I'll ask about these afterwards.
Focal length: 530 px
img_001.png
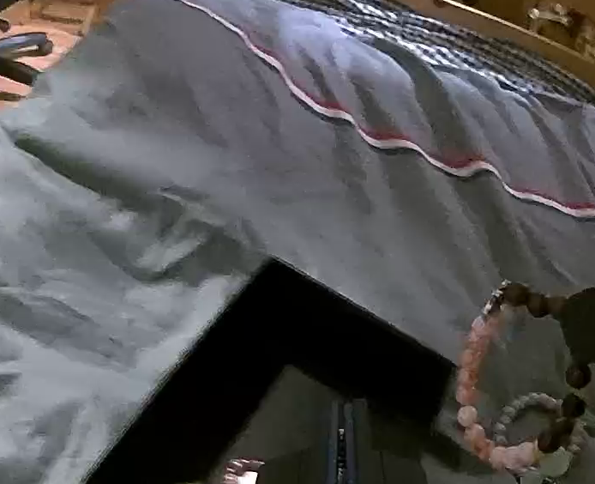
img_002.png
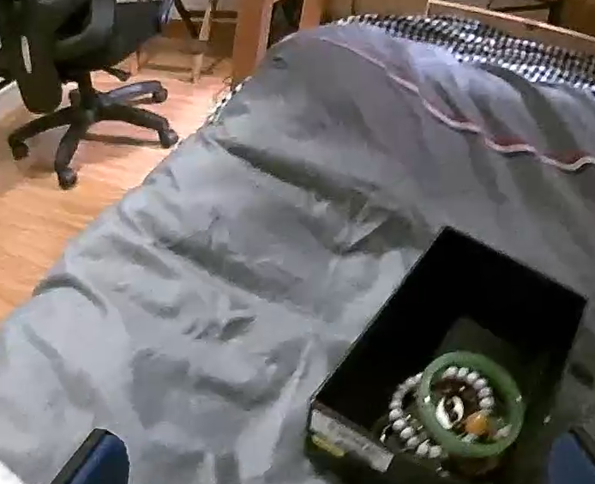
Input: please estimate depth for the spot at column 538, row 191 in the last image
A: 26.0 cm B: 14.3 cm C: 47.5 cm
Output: C: 47.5 cm
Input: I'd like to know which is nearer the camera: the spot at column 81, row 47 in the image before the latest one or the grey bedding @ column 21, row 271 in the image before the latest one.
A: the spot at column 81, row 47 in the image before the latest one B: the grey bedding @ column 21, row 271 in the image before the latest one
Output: B: the grey bedding @ column 21, row 271 in the image before the latest one
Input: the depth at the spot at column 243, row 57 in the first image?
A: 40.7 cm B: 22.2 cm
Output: A: 40.7 cm
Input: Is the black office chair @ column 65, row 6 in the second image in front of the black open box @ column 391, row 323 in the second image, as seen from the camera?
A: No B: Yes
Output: A: No
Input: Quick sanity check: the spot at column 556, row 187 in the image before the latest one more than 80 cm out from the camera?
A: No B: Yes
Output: A: No
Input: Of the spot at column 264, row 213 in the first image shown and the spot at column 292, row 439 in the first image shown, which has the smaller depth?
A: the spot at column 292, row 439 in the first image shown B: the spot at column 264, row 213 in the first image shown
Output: A: the spot at column 292, row 439 in the first image shown
